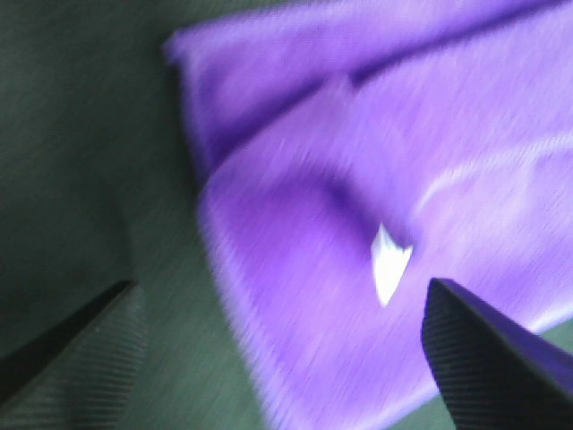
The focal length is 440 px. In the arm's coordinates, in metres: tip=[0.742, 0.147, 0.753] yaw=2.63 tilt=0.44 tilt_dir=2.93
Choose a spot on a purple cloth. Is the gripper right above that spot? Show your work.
Purple cloth: pixel (414, 116)
Going straight down, the gripper lands at: (251, 276)
Gap right in the image ~ 0.060 m
Gap up in the image ~ 0.051 m
Image right, in the arm's axes = (cos(yaw), sin(yaw)) = (cos(2.63), sin(2.63)) = (-0.872, 0.490)
Image up, in the arm's axes = (-sin(yaw), cos(yaw)) = (-0.490, -0.872)
Move = gap right * image right + gap up * image up = 0.060 * (-0.872, 0.490) + 0.051 * (-0.490, -0.872) = (-0.077, -0.015) m
New position = tip + move = (0.742, 0.147) + (-0.077, -0.015) = (0.665, 0.132) m
Length of the move = sqrt((-0.077)**2 + (-0.015)**2) = 0.078 m
Lined up (within 0.02 m)? 0.078 >= 0.02, so no
